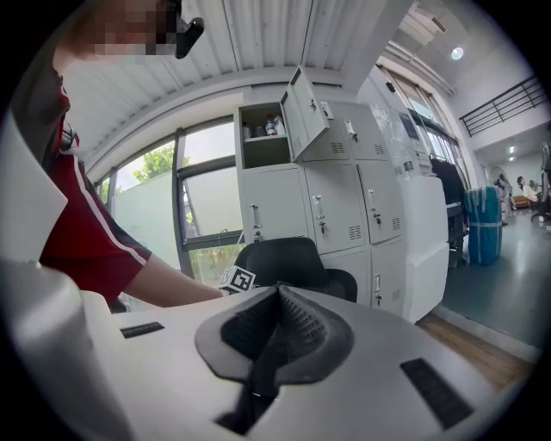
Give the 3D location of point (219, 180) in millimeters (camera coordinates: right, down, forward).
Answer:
(-680, -497, 1412)

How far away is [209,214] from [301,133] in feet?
4.313

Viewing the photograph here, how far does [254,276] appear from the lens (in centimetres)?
34.4

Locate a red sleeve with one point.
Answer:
(83, 232)

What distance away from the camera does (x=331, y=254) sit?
1.959 feet

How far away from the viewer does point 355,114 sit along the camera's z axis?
0.629m

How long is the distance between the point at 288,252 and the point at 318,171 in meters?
0.422

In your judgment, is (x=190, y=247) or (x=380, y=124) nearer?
(x=380, y=124)

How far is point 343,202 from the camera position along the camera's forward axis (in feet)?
1.984

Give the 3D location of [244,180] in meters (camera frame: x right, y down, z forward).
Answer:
(-0.160, -0.204, 0.599)

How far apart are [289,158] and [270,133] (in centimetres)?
20.2

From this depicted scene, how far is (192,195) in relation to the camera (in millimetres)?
1408

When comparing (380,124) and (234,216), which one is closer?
(380,124)

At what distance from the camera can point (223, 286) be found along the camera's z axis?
1.010ft

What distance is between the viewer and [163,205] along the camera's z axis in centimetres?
133.4

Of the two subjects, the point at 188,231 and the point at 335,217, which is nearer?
the point at 335,217

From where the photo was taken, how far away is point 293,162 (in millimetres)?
607

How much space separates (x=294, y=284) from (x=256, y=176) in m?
0.500
